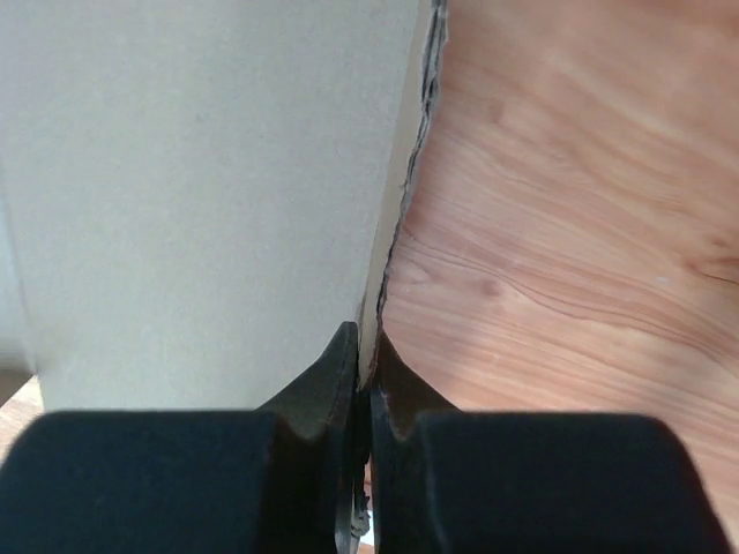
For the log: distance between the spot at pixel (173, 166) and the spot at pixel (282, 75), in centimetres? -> Best guess: 6.1 centimetres.
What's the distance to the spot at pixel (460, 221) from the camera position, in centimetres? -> It's roughly 20.9 centimetres from the lens.
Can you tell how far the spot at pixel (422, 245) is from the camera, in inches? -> Somewhere near 8.4 inches.
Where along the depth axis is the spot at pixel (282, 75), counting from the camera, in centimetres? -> It's 17.6 centimetres away.
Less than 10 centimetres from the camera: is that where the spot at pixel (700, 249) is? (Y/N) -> N.
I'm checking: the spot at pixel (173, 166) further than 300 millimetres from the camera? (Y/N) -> N.
